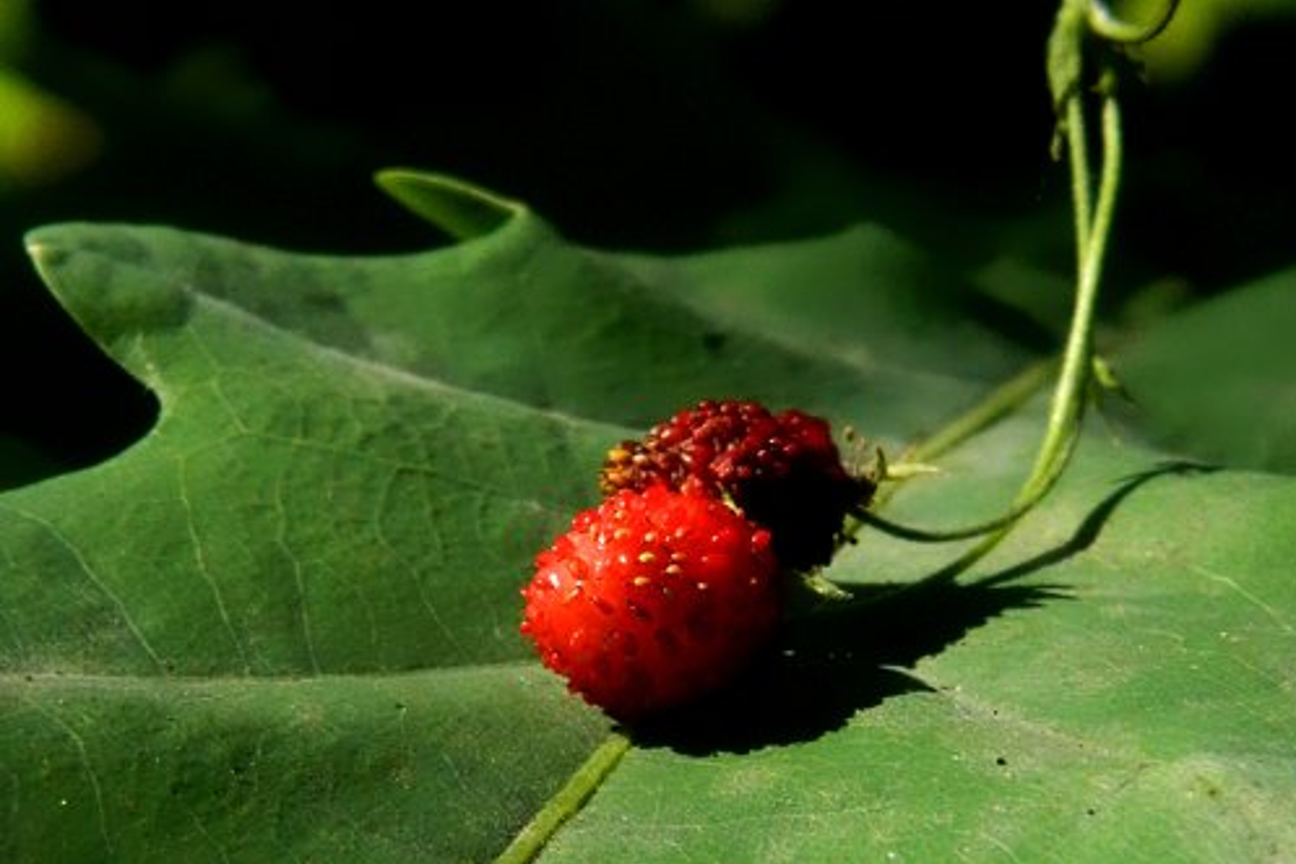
point column 45, row 610 distance from the ripe red fruit at column 753, row 472	31 mm.
measured depth of the ripe red fruit at column 753, row 472	184 mm.
point column 485, row 279 z distance from camera	209 mm.
point column 45, row 610/point column 672, row 386 farther from lens	Point column 672, row 386.
spatial distance point column 873, row 802 to point column 485, row 279	50 mm.
point column 873, row 802 depth (from camera)	168 mm.
